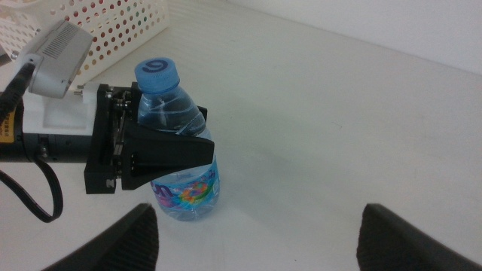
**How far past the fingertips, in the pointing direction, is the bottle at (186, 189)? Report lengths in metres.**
0.178 metres

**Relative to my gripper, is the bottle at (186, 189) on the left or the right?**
left

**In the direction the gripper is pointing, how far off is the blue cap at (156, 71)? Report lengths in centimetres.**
14.9 centimetres

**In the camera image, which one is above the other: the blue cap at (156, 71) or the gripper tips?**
the blue cap at (156, 71)

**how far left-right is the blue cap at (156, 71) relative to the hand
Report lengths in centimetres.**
left by 6.9 centimetres

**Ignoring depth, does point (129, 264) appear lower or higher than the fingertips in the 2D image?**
lower

